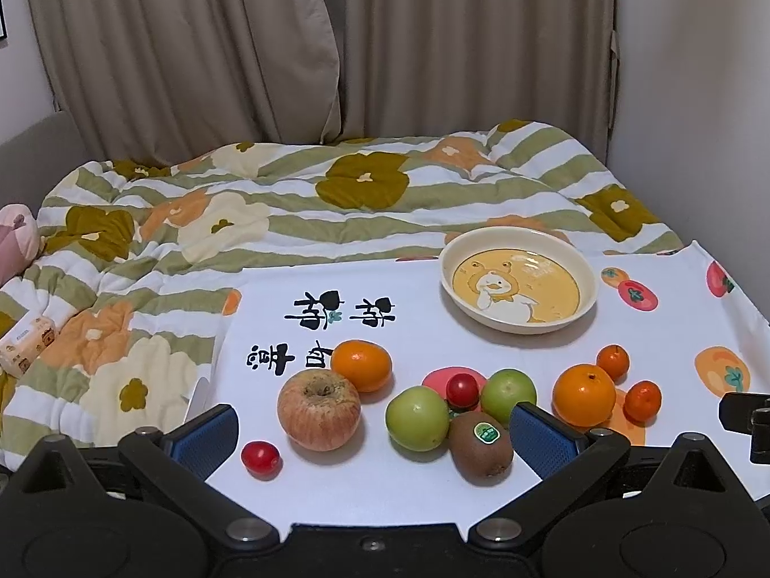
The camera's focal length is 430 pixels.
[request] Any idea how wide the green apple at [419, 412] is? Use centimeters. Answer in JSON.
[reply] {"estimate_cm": 5.5}
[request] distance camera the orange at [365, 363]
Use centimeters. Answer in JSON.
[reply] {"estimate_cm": 39.3}
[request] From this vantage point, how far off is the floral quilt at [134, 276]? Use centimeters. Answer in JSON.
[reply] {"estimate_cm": 94.3}
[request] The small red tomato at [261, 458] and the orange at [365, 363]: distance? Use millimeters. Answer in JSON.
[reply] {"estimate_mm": 130}
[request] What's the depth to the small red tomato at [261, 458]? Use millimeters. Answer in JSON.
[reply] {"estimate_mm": 346}
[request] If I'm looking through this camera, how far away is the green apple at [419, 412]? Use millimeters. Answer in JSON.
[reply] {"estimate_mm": 345}
